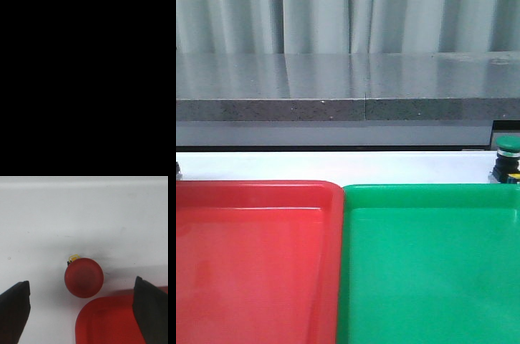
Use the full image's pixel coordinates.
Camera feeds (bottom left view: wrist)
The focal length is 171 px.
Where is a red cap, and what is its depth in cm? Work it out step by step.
Pixel: (84, 277)
Edge pixels: (78, 296), (89, 258)
Size in pixels = sqrt((89 - 78)^2 + (296 - 258)^2) = 40 px
True size ≈ 4.0 cm
Distance = focal length * true size / size in pixels = 171 * 4.0 / 40 = 17.1 cm
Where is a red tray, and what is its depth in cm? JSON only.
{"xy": [116, 321], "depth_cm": 24.1}
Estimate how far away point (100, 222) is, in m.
0.257
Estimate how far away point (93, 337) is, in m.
0.234
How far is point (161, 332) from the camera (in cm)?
8.1
